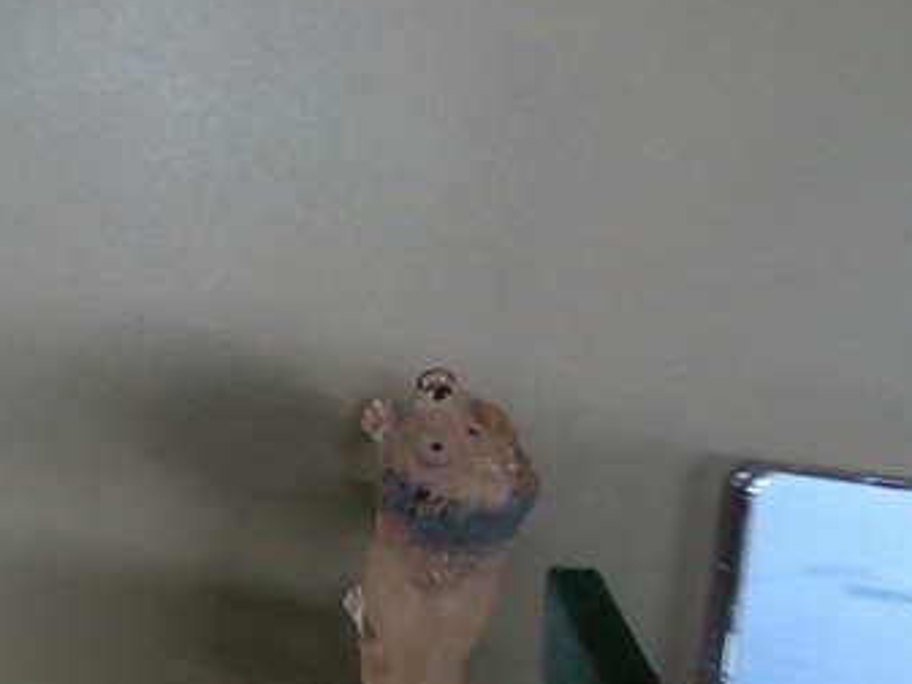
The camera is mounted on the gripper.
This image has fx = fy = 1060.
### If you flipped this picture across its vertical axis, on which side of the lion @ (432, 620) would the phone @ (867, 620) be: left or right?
Left.

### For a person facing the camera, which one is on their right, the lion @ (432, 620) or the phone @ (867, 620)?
The lion.

